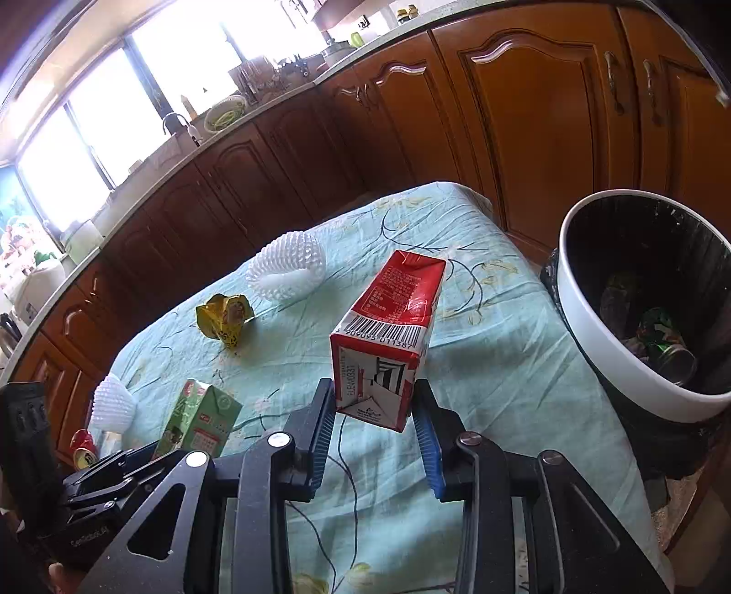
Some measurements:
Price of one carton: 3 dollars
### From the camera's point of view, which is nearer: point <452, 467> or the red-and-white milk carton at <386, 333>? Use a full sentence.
Of the two, point <452, 467> and the red-and-white milk carton at <386, 333>, the one nearest the camera is point <452, 467>.

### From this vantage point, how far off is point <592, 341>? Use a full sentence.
The estimated depth of point <592, 341> from the camera is 5 inches.

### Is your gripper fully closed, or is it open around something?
The gripper is open, with its jaws apart around a red and white carton.

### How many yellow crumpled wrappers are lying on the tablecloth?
One

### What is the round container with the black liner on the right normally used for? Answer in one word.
Trash

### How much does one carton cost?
3 dollars

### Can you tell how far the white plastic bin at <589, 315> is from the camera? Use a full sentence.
Measured from the camera, the white plastic bin at <589, 315> is 5 inches away.

